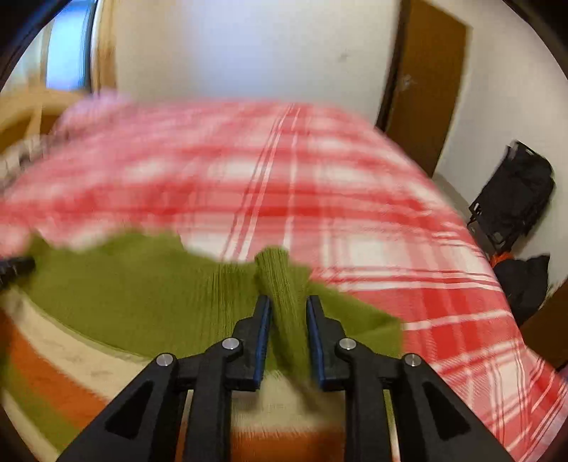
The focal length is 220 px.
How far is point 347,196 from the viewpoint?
283 millimetres

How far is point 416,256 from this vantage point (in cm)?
21.1

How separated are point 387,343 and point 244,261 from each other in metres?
0.135

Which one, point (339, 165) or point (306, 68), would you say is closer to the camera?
point (339, 165)

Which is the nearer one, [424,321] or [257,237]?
[424,321]

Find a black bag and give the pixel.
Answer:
(511, 192)

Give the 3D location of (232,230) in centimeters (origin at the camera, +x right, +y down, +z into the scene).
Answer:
(-5.5, -1.5, 21.9)

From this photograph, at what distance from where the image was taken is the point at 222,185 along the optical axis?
28.0cm

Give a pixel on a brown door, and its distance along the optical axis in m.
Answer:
(426, 81), 1.295 m

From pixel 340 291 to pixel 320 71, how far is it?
81.25 inches

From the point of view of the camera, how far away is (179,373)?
6.4 centimetres

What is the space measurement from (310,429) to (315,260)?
0.466 ft

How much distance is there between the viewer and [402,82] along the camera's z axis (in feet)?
4.405

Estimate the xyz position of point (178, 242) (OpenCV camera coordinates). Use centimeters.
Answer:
(-10.0, -0.2, 18.6)

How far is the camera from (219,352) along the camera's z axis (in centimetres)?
7.1

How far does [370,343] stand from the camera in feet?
0.393

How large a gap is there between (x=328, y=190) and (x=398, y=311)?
0.187 m

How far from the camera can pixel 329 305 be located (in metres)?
0.142

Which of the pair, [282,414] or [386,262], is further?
[386,262]
